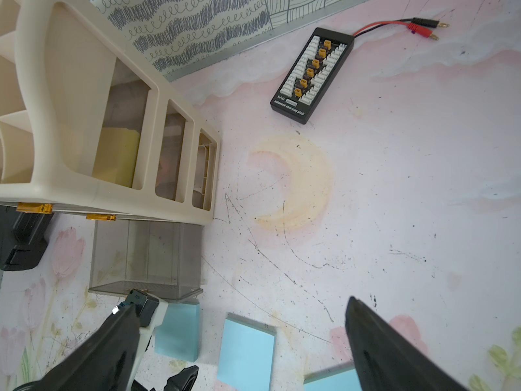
In gripper-forward terms, how far away is the black charging board @ (312, 74) from the tips?
=> 0.332 meters.
For alignment with the black charging board @ (312, 74), would you move the gripper left or right?
=> Right.
up or down in the picture so the gripper points at the black charging board @ (312, 74)
=> Up.
